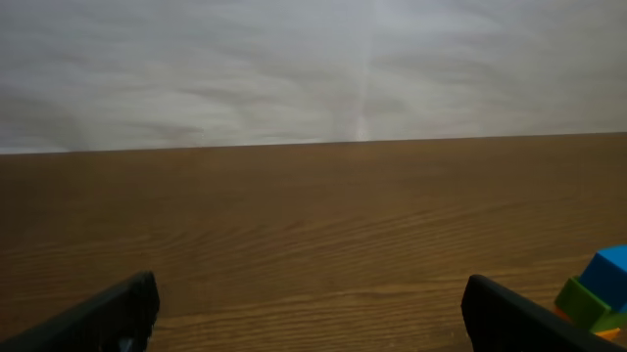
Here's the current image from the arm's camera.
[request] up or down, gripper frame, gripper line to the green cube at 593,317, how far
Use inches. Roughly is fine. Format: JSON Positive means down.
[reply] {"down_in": 4}
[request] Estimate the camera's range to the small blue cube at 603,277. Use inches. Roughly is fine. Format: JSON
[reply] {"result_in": 8}
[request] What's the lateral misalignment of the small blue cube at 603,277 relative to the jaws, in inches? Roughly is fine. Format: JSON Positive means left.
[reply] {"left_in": -7}
